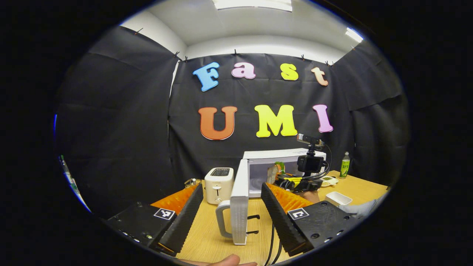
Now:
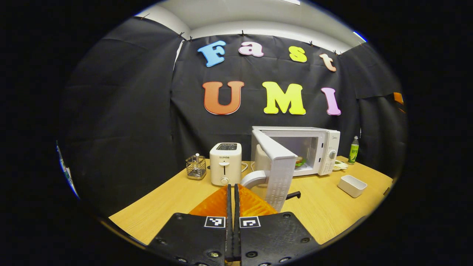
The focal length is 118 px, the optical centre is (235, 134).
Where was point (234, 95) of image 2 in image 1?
[228, 121]
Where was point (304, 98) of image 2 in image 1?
[296, 118]
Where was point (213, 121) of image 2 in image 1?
[209, 146]
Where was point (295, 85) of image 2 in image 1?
[286, 106]
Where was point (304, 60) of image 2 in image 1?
[296, 77]
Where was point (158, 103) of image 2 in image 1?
[158, 128]
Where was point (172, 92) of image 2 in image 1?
[170, 117]
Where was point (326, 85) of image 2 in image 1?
[318, 102]
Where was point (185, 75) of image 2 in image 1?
[182, 99]
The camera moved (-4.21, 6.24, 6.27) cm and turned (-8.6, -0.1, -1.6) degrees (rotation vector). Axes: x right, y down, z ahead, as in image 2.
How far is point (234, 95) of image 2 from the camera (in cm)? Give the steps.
Same point in image 1: (228, 121)
Lens distortion: too large to triangulate
Depth ≈ 81.1 cm
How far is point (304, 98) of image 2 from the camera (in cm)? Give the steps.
Same point in image 1: (296, 118)
Lens distortion: too large to triangulate
Depth ≈ 78.1 cm
